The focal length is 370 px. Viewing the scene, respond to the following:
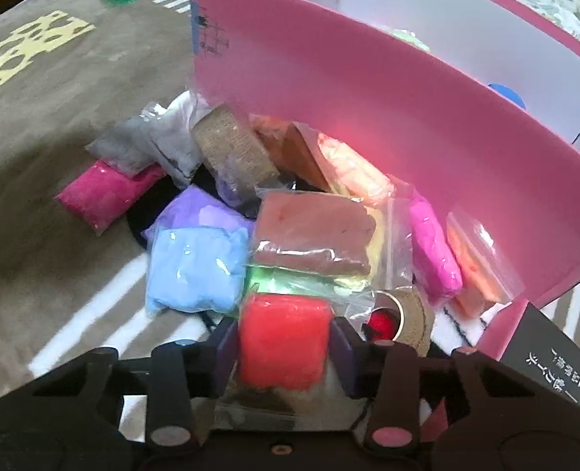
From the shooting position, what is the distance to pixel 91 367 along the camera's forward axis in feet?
0.246

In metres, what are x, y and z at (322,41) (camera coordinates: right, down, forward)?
(0.016, -0.094, 0.164)

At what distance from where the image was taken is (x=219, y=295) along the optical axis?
15.5 cm

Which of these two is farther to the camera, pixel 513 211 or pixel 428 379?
pixel 513 211

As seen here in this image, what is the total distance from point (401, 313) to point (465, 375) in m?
0.084

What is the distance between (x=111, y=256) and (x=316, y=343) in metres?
0.128

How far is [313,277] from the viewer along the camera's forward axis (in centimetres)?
16.0

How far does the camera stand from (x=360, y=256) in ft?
0.523

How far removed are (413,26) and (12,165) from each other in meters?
0.366

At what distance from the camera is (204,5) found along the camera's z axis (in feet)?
0.622

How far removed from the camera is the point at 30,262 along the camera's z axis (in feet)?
0.598

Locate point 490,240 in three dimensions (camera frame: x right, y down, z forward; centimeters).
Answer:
(9.1, 0.2, 15.3)

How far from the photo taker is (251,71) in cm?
20.8

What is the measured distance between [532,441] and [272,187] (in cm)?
15.6

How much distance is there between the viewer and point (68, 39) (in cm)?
30.5

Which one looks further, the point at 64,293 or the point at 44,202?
the point at 44,202

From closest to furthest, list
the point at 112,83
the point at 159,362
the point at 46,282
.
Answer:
the point at 159,362 < the point at 46,282 < the point at 112,83
